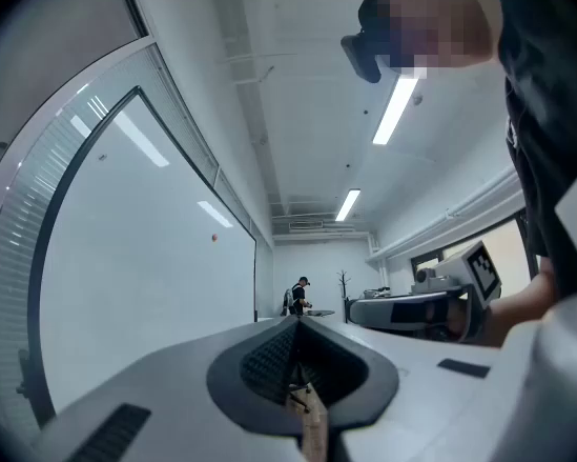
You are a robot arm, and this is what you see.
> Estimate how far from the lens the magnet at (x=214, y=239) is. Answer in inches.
26.8 in
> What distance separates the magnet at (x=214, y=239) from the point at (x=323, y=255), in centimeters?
421.2 cm
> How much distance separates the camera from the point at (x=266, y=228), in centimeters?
367.0 cm
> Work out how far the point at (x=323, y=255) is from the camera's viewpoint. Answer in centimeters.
460.5 cm
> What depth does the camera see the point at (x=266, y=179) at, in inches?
129.0 in
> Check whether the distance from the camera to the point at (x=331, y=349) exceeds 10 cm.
No
